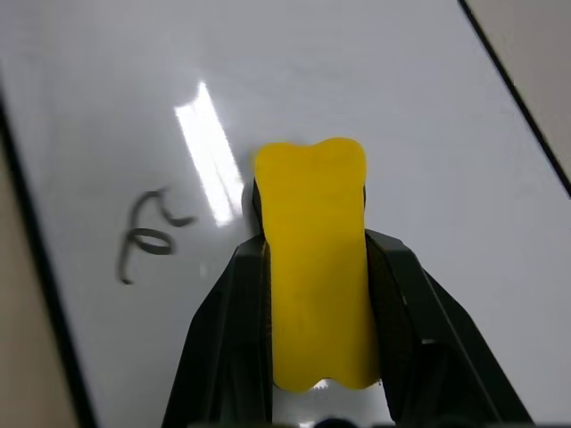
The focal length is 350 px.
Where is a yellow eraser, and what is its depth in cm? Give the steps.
Position in the image: (314, 259)
Endpoints: (309, 145), (323, 378)
Size in pixels = sqrt((323 - 309)^2 + (378 - 145)^2) = 233 px
True size: about 6.1 cm
Distance = focal length * true size / size in pixels = 350 * 6.1 / 233 = 9.2 cm
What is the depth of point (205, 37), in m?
0.124
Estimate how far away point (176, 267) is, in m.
0.105
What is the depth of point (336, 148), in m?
0.101
